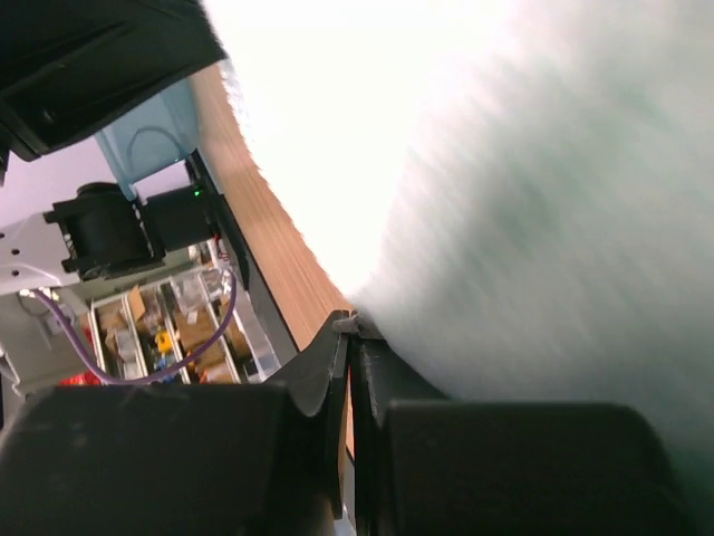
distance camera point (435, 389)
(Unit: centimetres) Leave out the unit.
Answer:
8.4
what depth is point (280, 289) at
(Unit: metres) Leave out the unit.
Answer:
0.318
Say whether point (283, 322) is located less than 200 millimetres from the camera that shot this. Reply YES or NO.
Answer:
NO
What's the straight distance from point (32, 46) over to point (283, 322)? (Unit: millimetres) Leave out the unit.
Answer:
253
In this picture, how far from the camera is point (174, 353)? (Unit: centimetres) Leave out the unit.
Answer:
346.2
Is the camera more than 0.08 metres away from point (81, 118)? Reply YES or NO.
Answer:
YES
